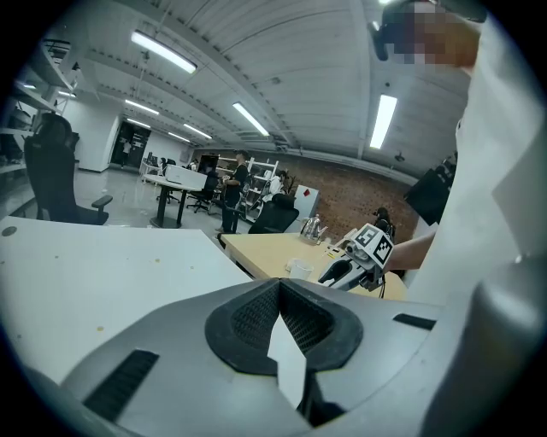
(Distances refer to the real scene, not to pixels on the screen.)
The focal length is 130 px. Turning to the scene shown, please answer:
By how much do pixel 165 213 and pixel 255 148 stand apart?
3.578 metres

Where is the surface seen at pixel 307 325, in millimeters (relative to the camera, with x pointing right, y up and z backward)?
(21, -74, -71)

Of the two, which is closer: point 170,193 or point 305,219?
point 305,219

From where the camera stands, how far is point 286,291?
95 mm

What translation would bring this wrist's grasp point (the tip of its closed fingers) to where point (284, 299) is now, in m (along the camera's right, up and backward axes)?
(-0.001, -0.015, 0.013)

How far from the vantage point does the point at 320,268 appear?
0.575m

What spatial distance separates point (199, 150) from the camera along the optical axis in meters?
4.617

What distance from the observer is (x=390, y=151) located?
7.065ft

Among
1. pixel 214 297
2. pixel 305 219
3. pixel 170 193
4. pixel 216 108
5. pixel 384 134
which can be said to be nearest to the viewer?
pixel 214 297

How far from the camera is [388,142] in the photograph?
195.1 centimetres

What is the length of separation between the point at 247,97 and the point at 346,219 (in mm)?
3661

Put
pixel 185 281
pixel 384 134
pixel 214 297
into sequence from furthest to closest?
pixel 384 134, pixel 185 281, pixel 214 297

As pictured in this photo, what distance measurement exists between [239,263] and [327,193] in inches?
131.77

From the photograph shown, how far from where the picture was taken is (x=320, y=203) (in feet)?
11.214

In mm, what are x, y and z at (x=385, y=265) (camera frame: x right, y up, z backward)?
(272, -123, -256)

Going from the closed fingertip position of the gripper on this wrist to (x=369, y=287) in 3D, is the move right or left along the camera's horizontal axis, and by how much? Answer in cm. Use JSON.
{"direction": "right", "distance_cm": 22.6}

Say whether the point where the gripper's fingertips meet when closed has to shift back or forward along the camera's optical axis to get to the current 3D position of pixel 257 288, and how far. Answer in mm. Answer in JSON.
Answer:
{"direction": "back", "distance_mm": 24}

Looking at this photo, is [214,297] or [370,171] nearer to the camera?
[214,297]

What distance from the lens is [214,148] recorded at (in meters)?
4.723

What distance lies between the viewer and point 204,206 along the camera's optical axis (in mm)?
3489

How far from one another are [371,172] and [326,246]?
3.131m

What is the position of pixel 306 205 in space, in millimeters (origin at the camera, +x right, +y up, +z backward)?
(719, 277, -3025)

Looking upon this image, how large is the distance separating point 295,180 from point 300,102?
2084 millimetres

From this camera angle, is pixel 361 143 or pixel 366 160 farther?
pixel 366 160

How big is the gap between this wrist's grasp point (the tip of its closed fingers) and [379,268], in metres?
0.266

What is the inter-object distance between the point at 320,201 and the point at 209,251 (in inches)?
133.09

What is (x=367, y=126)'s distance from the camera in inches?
72.01
